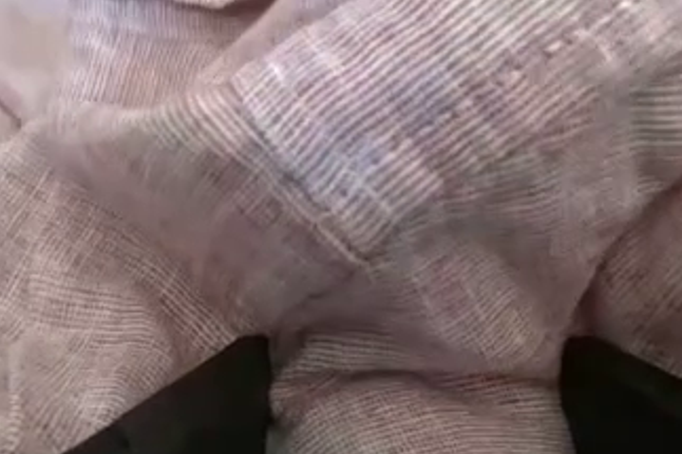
lateral/vertical alignment correction for the pink garment located at (x=412, y=305)
Answer in cm. 0 left, 2 up
I want to know how far the pink garment located at (x=412, y=305) is from the camera. Answer in cm. Just the number. 9
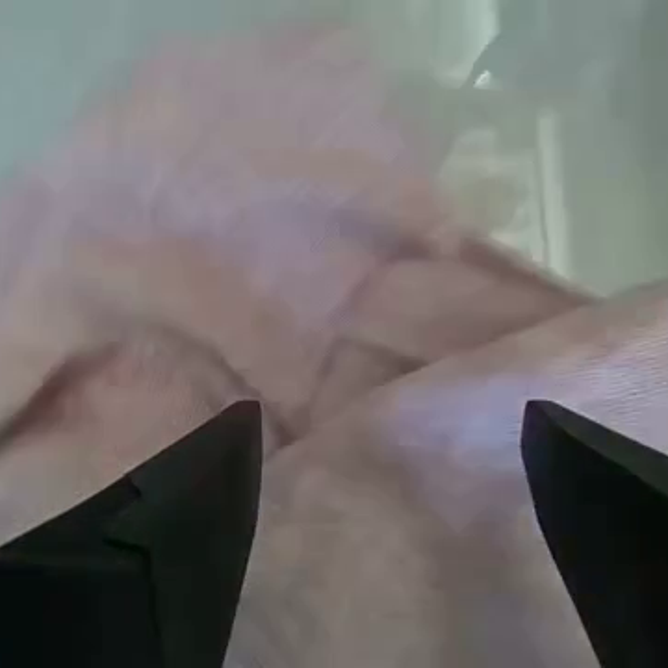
I want to know how far the pink garment located at (x=359, y=373) is from the camera. Answer in cm. Just the number. 22
